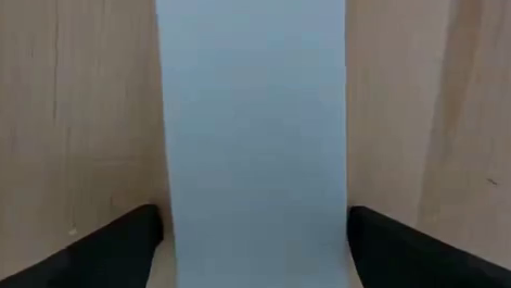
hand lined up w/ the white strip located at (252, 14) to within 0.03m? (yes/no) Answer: no
